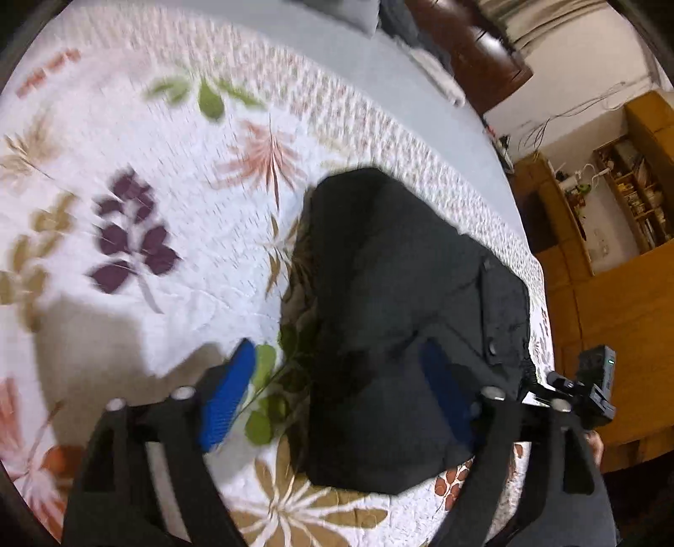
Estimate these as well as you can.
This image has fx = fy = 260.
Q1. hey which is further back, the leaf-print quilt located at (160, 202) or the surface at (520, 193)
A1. The surface at (520, 193).

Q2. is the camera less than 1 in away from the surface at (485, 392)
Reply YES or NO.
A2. NO.

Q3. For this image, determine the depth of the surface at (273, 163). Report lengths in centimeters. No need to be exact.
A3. ~22 cm.

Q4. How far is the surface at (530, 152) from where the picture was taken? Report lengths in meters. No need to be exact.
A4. ~1.61 m.

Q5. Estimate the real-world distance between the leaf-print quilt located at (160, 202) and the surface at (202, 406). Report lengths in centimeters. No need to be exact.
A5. ~14 cm.

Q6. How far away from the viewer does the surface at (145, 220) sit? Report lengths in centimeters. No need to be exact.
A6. ~13 cm.

